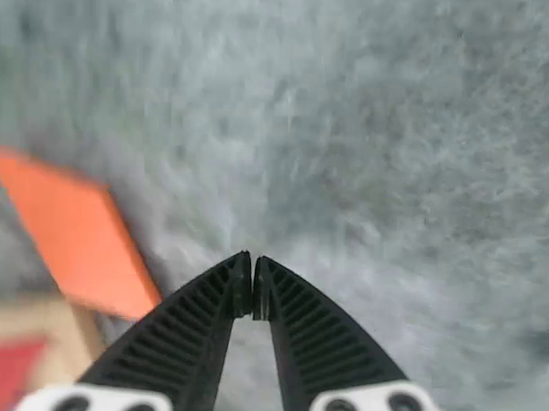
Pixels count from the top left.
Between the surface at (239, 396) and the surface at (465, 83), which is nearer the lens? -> It looks like the surface at (465, 83) is nearer.
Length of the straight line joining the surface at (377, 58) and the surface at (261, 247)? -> I'd say 7.1 cm.
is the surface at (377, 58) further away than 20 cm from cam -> no
